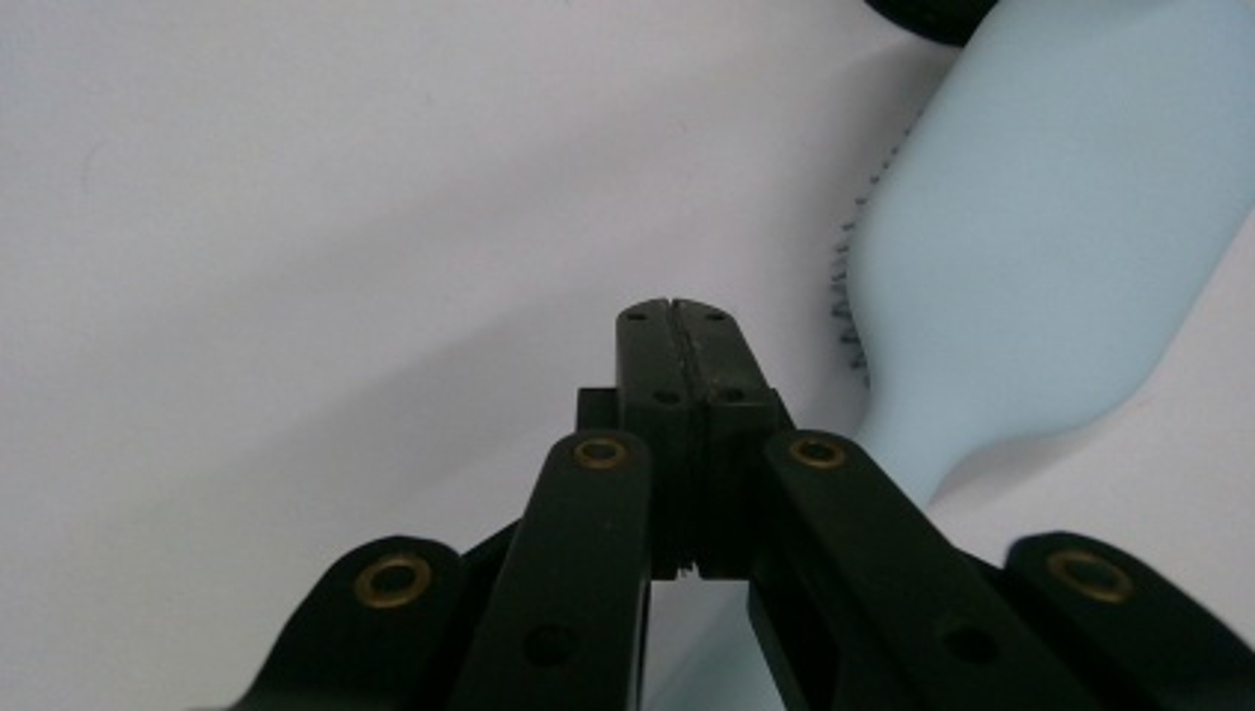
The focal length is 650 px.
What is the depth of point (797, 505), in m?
0.067
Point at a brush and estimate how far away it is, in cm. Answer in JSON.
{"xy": [1037, 253], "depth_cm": 13.4}
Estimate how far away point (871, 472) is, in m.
0.073
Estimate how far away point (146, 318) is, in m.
0.165
